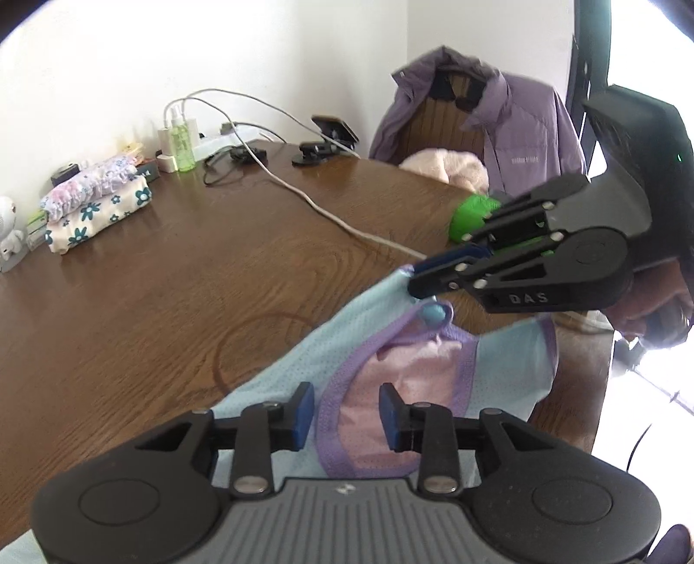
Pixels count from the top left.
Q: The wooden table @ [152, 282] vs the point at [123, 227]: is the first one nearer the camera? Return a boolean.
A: True
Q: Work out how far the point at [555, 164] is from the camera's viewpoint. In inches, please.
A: 22.4 inches.
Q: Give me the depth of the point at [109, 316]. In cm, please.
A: 23.2 centimeters.
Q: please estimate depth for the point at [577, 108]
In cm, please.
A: 69.8 centimeters.
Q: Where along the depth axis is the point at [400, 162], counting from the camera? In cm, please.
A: 83.4 centimeters.
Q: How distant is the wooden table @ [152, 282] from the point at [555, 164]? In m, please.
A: 0.795 meters.
